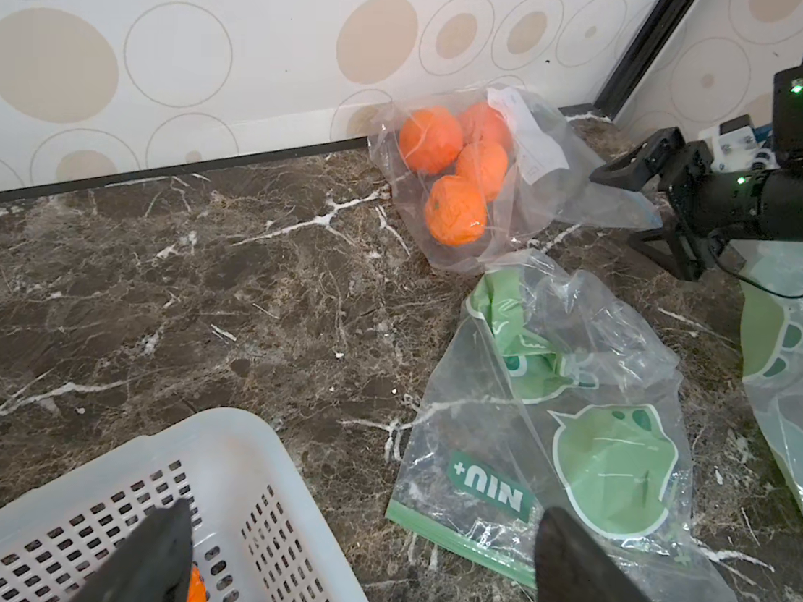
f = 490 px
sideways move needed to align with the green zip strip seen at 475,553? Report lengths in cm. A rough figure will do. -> 9 centimetres right
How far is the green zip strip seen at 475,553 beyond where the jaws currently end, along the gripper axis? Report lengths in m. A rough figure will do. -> 0.17 metres
